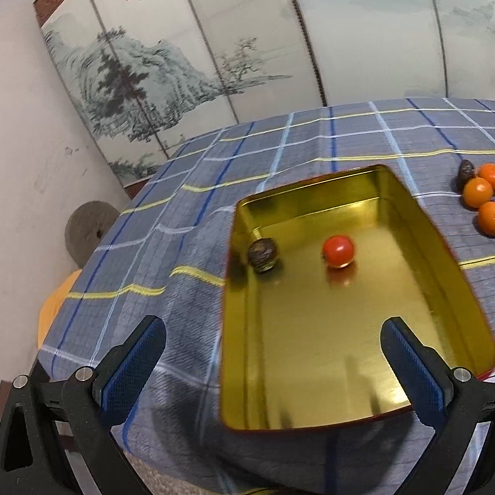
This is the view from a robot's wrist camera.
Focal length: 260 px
### Any idea how wide the red tomato near (338, 248) is, in cm?
3.0 cm

### How far does the red tomato near (338, 248) lie from the point of view of this shot, in cm?
22.9 cm

